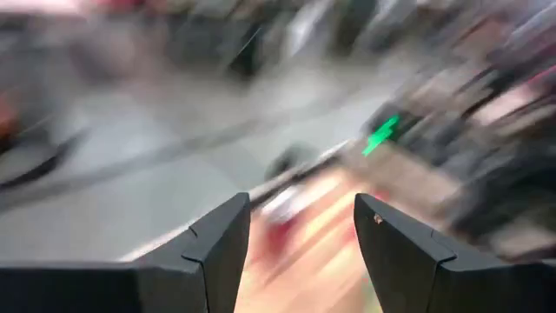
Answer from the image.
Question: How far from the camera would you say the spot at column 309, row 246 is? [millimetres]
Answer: 561 millimetres

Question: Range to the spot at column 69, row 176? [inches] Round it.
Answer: 68 inches

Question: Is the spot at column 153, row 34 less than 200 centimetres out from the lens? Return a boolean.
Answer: false

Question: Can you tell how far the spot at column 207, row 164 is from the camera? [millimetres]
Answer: 2153 millimetres

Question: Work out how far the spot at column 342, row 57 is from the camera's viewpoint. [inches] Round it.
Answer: 181 inches

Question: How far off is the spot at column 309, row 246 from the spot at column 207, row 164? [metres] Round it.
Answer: 1.71 metres

